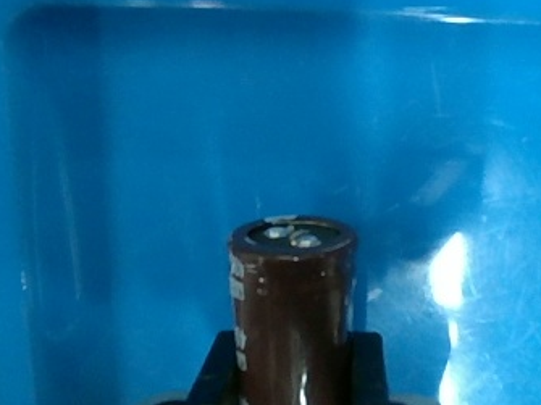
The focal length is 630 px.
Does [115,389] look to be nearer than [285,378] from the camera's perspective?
No

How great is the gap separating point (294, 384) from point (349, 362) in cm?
1.4

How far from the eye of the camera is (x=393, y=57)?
149mm

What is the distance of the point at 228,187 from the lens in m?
0.16

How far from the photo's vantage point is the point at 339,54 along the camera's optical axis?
0.15 meters

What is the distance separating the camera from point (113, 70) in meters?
0.16

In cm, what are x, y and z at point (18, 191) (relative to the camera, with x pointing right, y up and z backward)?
(-6.4, 0.3, -16.8)

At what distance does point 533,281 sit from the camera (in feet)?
0.54

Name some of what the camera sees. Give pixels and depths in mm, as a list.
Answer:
- brown capacitor (293, 362): 137 mm

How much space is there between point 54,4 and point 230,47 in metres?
0.04

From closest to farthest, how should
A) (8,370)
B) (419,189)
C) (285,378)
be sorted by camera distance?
(285,378), (419,189), (8,370)

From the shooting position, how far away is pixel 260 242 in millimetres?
143

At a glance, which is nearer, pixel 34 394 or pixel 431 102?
pixel 431 102

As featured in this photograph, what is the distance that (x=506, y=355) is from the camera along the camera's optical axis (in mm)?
171

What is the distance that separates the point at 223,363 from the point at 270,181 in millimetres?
46

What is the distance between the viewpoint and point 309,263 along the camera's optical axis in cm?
13.3

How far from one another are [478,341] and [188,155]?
94 millimetres

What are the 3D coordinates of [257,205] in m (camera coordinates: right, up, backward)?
(-0.003, -0.001, -0.165)
